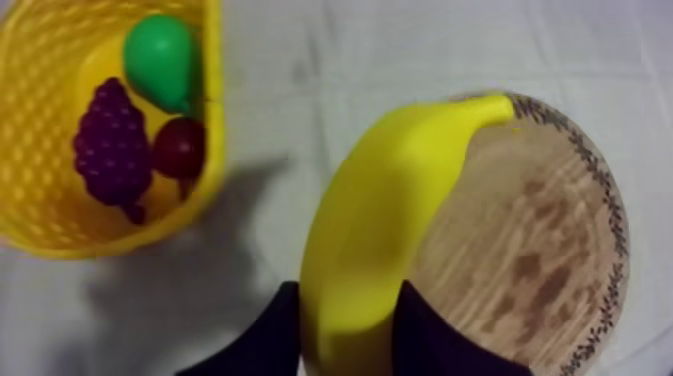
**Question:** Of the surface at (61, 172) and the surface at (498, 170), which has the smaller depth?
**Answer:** It looks like the surface at (61, 172) is nearer.

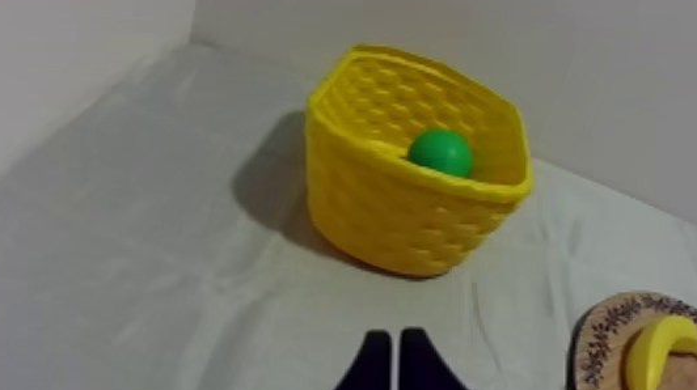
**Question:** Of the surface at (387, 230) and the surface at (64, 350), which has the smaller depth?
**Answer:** It looks like the surface at (64, 350) is nearer.

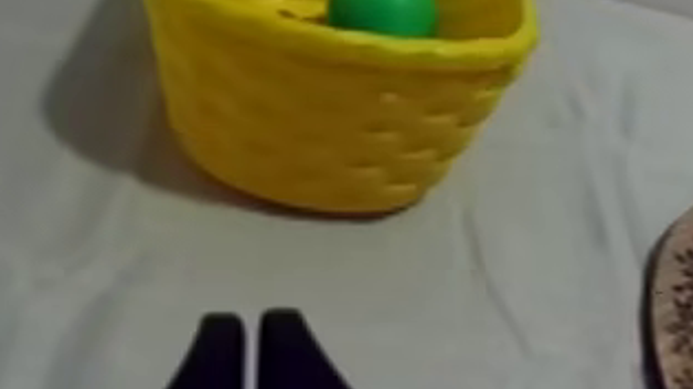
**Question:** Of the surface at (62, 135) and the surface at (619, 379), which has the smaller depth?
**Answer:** It looks like the surface at (619, 379) is nearer.

